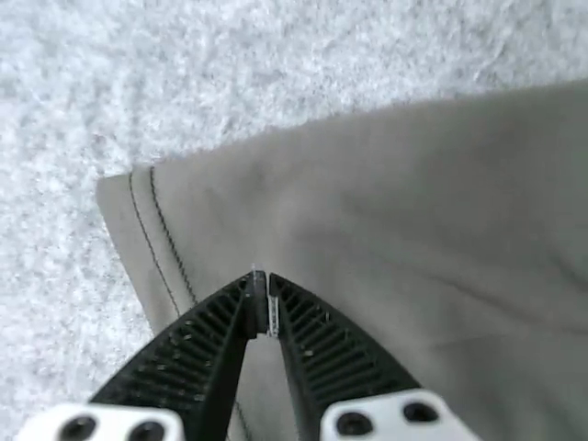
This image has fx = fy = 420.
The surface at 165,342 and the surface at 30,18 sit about 11.9 cm from each other.
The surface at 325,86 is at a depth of 14.2 cm.
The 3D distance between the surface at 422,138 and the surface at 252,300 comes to 7.3 cm.
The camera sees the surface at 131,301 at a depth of 15.2 cm.
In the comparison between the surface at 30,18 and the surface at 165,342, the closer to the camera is the surface at 165,342.
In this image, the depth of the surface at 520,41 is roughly 14.1 cm.
